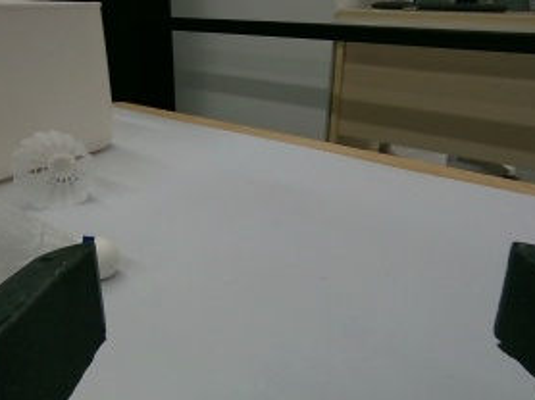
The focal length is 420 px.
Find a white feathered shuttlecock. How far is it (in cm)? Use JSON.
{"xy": [50, 158], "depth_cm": 33.4}
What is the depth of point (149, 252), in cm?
28.4
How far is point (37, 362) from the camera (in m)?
0.071
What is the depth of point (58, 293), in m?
0.078
